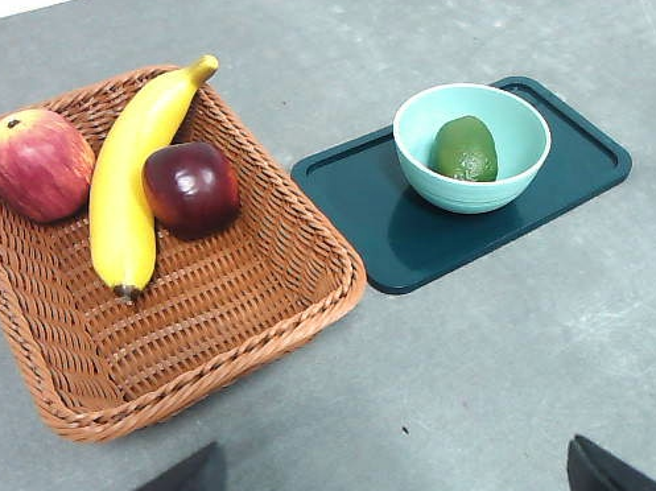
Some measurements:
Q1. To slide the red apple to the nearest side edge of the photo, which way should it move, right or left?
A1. Left.

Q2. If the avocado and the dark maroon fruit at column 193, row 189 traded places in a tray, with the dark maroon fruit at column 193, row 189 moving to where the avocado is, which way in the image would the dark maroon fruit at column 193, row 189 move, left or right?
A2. Right.

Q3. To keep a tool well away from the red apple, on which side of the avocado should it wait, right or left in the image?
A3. Right.

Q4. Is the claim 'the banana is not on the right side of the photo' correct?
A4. Yes.

